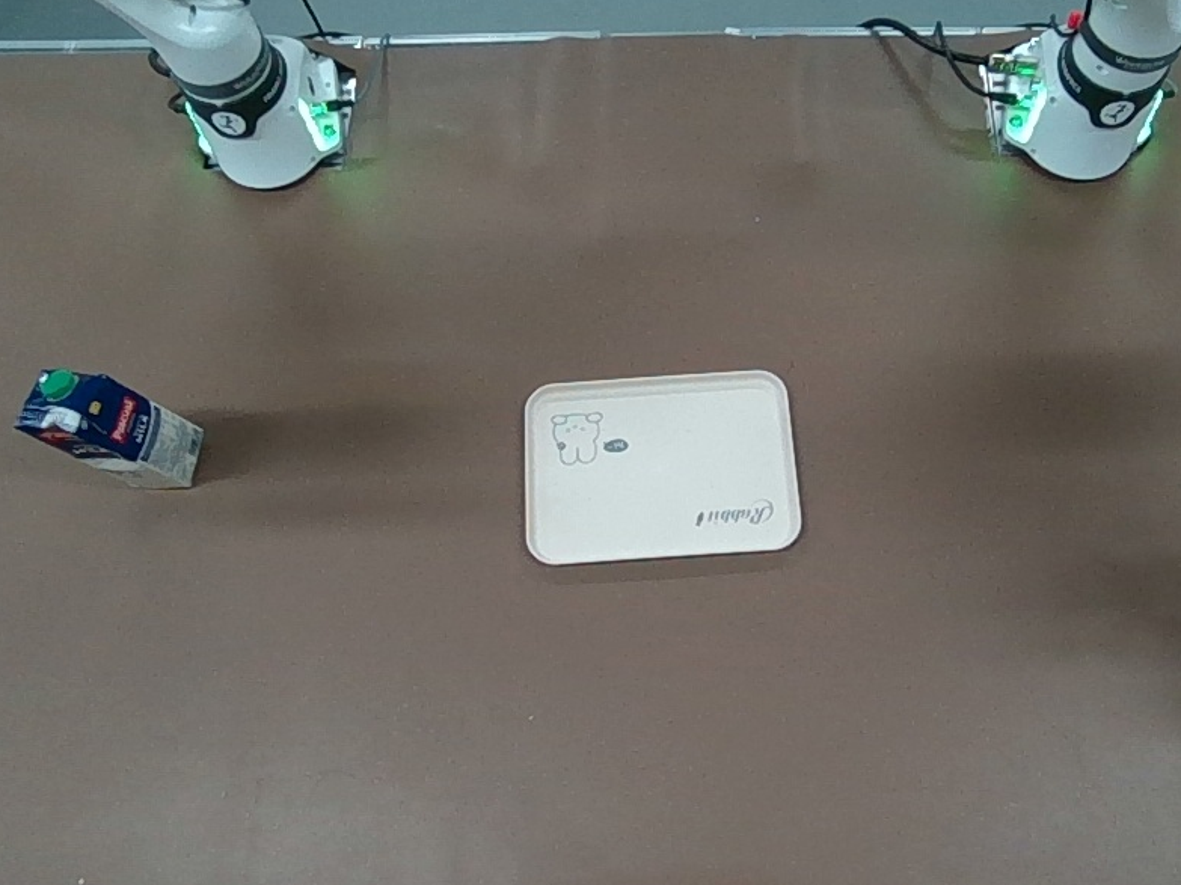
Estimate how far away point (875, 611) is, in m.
1.07
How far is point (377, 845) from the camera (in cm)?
100.3
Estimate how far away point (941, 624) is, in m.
1.07
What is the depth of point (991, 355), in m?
1.18
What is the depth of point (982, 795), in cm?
100.7
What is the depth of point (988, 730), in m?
1.03
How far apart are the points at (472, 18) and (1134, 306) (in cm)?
181.5
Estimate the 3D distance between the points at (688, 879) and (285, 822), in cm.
41.3
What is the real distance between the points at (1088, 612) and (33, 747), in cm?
112.5
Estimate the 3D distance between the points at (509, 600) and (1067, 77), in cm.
88.5
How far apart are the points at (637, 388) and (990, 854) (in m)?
0.62
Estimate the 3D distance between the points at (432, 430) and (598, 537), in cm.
24.0
